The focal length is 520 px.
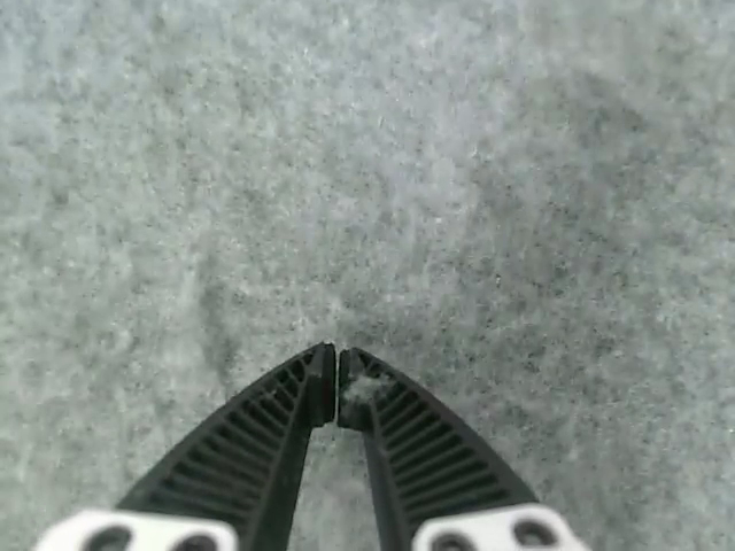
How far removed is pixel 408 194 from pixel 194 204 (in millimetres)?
59

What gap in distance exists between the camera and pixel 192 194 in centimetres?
14.3

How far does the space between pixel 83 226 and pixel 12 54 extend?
56mm

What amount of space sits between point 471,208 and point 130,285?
0.314 feet

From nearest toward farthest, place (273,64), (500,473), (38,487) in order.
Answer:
(500,473) < (38,487) < (273,64)

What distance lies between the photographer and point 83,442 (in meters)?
0.13

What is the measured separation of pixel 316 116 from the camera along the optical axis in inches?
5.88

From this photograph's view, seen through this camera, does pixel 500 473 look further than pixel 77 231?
No

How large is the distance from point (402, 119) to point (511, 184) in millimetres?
37

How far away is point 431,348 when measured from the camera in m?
0.14

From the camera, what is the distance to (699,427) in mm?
143

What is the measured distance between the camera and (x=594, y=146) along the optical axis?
0.502ft

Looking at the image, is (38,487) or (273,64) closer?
(38,487)

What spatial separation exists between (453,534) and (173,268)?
101mm

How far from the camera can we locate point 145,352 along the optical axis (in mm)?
136

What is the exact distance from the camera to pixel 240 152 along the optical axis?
0.480 ft

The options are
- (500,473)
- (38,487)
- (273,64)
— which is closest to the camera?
(500,473)

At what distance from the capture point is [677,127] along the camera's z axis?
0.510 feet

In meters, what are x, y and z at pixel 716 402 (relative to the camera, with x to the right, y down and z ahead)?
(0.094, 0.035, 0.144)

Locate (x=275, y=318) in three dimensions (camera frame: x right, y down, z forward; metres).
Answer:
(-0.028, 0.011, 0.140)

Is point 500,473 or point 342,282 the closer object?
point 500,473

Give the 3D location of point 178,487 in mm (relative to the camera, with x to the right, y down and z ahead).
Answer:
(-32, 34, 84)

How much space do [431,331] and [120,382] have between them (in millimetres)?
83
